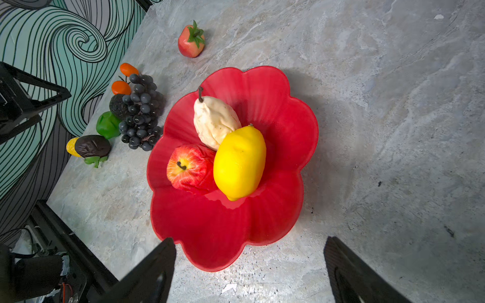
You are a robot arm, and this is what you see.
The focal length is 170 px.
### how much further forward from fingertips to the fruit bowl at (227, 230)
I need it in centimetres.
9 centimetres from the fingertips.

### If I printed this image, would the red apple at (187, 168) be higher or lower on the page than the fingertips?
In the image, the red apple at (187, 168) appears higher than the fingertips.

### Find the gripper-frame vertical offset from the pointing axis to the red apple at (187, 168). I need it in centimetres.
The up/down move of the end effector in its own frame that lines it up with the red apple at (187, 168) is 3 centimetres down.

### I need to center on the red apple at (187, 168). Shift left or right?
Looks like left.

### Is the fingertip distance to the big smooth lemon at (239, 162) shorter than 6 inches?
yes

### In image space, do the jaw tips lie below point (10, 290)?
No.

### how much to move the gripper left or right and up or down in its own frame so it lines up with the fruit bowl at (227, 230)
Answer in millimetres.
You'd move 25 millimetres to the left and 90 millimetres down.

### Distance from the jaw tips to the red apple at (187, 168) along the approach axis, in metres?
The red apple at (187, 168) is 0.12 metres ahead.

